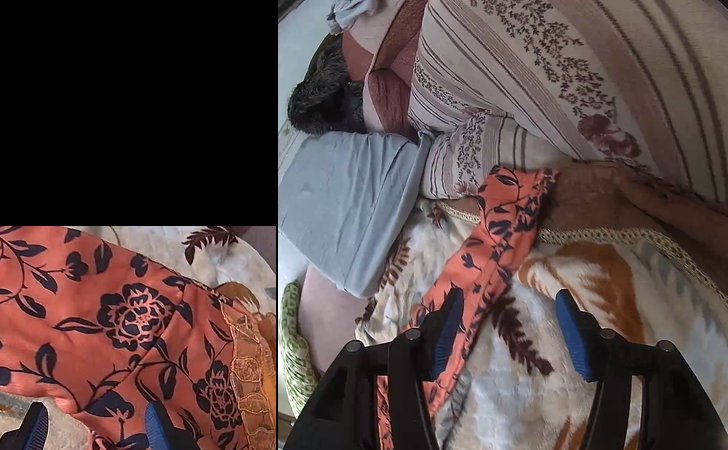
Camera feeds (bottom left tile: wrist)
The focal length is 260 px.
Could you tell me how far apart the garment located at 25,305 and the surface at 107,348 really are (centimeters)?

7.6

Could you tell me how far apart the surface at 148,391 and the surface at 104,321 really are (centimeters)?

7.2

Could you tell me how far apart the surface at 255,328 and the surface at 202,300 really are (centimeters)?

9.7

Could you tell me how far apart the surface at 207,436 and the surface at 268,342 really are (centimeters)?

17.2

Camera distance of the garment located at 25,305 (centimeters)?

19.6

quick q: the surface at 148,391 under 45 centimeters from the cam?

Yes

